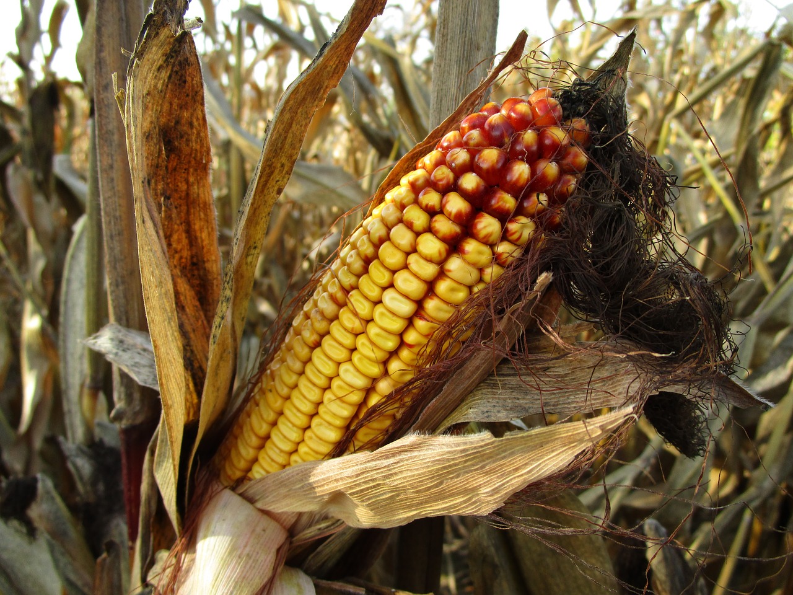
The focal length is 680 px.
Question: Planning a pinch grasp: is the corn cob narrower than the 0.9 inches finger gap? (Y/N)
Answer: N

